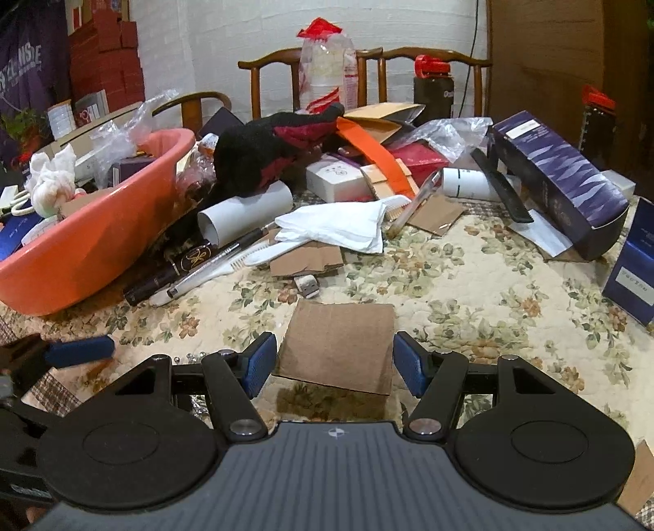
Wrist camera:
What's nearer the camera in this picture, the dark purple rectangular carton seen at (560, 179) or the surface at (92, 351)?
The surface at (92, 351), I think.
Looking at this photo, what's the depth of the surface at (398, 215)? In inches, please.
Around 11.9 inches.
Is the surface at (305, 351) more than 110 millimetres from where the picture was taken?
Yep
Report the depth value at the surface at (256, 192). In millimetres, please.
About 297 millimetres.
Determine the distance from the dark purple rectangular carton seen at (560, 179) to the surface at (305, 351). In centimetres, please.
It comes to 27.7 centimetres.
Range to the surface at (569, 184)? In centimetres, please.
About 22.3 centimetres from the camera.
